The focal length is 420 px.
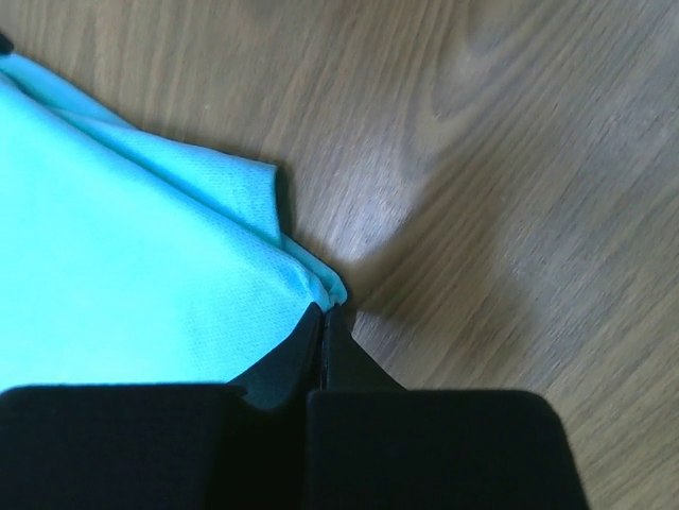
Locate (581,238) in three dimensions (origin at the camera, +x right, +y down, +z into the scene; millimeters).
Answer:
(73, -7, 125)

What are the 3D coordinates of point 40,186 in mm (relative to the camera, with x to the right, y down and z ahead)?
(-130, -32, 177)

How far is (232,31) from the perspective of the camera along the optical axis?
14.0 cm

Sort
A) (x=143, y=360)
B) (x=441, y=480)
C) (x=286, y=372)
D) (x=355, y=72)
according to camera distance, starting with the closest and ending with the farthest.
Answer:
(x=441, y=480) → (x=286, y=372) → (x=355, y=72) → (x=143, y=360)

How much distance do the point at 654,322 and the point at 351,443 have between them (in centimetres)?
13.4

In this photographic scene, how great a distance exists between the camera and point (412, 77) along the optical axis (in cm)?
12.7

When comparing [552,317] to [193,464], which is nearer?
[193,464]

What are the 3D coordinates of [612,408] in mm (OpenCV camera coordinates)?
(91, 50, 138)

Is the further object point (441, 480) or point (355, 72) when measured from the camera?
point (355, 72)

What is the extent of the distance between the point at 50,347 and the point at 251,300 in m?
0.142

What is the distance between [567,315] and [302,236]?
0.094m

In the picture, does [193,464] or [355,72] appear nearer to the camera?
[193,464]

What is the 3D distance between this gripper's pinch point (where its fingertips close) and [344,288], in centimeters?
1.2

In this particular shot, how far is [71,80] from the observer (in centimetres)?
16.7

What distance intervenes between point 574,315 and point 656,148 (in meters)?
0.053

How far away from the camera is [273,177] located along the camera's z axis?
5.72 inches

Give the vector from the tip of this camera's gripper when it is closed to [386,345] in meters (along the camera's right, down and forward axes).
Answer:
(0.023, 0.014, 0.009)

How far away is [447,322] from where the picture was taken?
0.483 ft

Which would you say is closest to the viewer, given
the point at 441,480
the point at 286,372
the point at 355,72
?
the point at 441,480

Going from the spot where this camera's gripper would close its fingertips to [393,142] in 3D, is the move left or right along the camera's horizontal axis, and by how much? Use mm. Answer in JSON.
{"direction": "right", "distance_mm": 23}

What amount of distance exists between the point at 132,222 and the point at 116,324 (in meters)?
0.058

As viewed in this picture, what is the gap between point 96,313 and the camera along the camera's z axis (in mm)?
199

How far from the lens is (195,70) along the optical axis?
149mm

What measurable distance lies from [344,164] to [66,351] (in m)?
0.185

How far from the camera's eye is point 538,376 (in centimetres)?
14.3

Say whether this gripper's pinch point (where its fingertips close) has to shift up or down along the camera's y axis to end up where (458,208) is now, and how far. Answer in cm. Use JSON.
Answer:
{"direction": "up", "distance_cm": 3.5}

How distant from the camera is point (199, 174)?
0.489 feet
